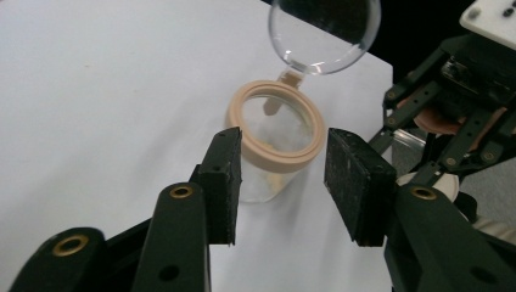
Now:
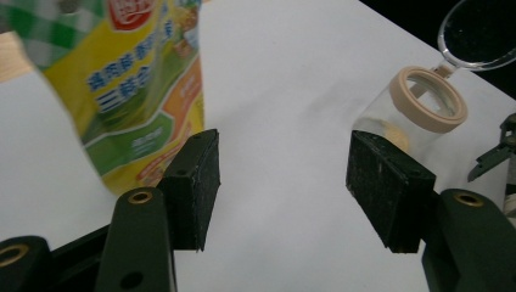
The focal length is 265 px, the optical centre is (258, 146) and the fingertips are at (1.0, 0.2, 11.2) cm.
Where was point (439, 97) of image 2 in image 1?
[296, 111]
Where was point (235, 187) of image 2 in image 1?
out of view
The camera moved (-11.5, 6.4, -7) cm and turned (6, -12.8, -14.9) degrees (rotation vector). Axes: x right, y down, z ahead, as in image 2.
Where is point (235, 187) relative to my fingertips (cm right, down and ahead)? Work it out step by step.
Same point in image 1: out of view, so can't triangulate
Depth by eye ~ 25.8 cm
Right of the camera = (x - centre x) * depth / focal length = (235 - 258) * 25.8 / 265 = -2.2 cm
Down from the camera = (y - centre y) * depth / focal length = (187 - 146) * 25.8 / 265 = 4.0 cm
From the fingertips = (right, down, depth) - fingertips = (-2.2, 4.0, 25.8) - (1.0, 0.2, 11.2) = (-3.2, 3.8, 14.6) cm
Between the fingers? no
